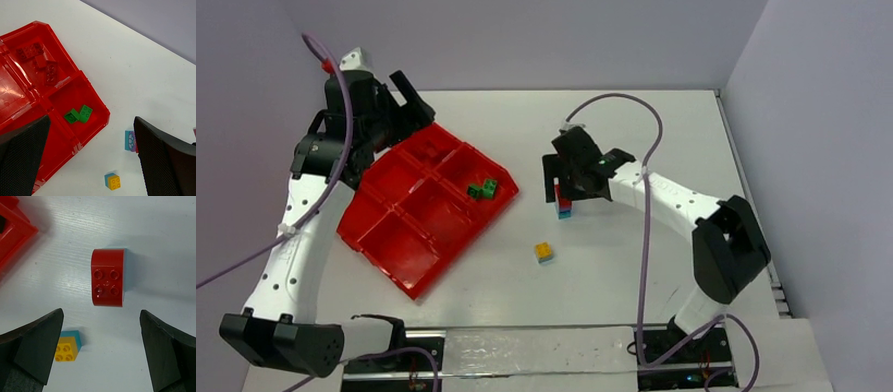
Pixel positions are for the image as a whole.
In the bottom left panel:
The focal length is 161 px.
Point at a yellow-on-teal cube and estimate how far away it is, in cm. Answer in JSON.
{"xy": [67, 348], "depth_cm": 23.4}
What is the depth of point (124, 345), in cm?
26.3
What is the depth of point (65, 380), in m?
0.305
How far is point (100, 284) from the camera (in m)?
0.160
